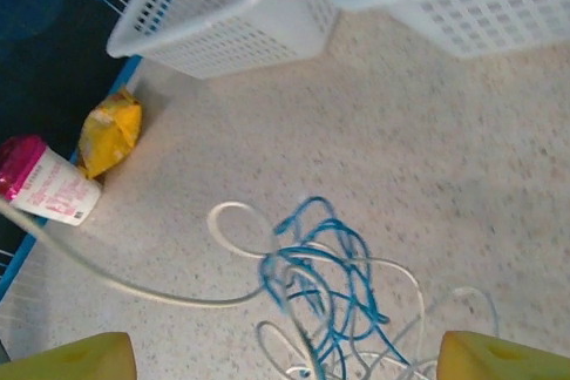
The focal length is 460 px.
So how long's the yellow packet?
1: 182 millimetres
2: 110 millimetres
2
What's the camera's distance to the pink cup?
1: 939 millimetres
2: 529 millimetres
2
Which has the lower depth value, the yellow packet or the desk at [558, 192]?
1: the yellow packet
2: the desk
2
